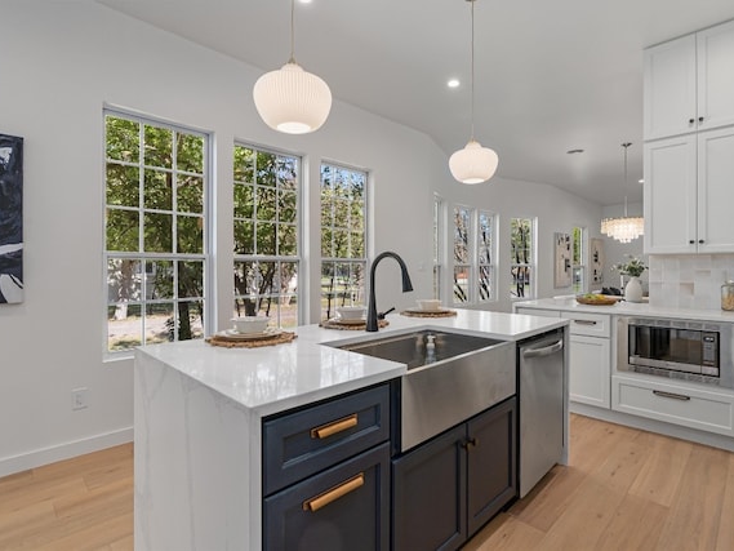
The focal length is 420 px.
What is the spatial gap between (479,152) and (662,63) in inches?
76.7

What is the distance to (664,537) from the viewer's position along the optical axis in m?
1.81

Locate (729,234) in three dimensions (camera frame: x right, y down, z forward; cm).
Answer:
(256, -29, 287)

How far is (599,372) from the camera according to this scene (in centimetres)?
317

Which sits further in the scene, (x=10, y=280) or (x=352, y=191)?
(x=352, y=191)

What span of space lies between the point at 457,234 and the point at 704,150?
4057 mm

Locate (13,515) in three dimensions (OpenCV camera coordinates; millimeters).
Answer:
(-1702, 1158, 2078)

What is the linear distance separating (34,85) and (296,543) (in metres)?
2.98

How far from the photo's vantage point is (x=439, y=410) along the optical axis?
1521 millimetres

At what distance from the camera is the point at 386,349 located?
6.79ft

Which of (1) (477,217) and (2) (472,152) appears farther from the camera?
(1) (477,217)

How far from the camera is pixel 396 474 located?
1357 mm

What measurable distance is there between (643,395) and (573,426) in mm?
536

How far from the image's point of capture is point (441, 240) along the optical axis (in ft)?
21.5

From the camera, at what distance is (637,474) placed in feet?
7.75

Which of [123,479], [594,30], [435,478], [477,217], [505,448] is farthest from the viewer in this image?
[477,217]

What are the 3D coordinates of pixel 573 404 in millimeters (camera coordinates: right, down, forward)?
(1705, 1064, 3396)

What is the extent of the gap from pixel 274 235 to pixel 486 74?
94.9 inches

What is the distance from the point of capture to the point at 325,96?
192 cm

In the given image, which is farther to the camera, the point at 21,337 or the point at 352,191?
the point at 352,191

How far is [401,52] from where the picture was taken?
3344 millimetres

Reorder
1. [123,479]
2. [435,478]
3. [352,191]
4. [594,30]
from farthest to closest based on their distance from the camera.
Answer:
[352,191], [594,30], [123,479], [435,478]

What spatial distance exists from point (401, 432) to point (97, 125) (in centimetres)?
283
